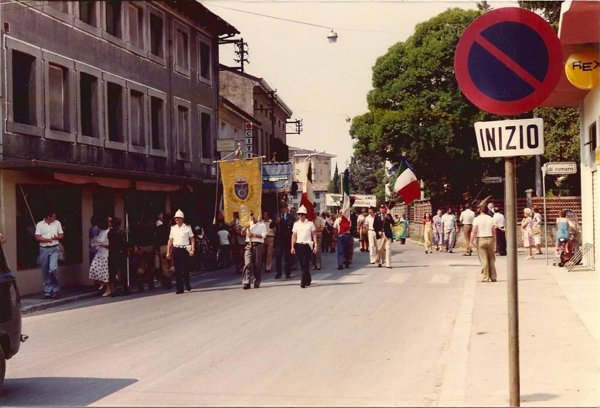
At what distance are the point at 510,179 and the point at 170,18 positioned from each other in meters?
24.7

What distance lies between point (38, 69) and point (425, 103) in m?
24.1

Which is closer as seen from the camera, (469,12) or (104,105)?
(104,105)

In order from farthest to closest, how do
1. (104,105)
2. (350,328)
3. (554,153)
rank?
(554,153)
(104,105)
(350,328)

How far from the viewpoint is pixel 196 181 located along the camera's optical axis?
27.2 m

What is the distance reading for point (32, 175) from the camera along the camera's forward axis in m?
18.2

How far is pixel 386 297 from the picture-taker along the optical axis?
48.0 feet

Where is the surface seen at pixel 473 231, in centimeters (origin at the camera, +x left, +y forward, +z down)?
(-397, 1772, 63)

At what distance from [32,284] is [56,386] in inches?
444

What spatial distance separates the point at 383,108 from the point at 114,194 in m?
21.3

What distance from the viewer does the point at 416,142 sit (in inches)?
1500

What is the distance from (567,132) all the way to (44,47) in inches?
1048

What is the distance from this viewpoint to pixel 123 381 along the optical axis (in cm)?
739

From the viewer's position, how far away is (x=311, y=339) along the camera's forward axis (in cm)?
974

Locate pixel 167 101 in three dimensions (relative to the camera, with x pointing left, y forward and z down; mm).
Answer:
(4727, 27578, -3655)

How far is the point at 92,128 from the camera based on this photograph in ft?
72.3

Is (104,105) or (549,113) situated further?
(549,113)

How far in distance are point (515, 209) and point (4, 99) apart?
15088 mm

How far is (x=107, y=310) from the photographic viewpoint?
14.3 metres

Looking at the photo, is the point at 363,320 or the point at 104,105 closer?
the point at 363,320

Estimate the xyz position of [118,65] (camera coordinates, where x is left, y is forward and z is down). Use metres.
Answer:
(5.50, 23.41, -4.19)

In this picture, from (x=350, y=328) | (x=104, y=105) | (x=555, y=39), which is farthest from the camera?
(x=104, y=105)

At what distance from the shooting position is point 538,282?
1623 centimetres
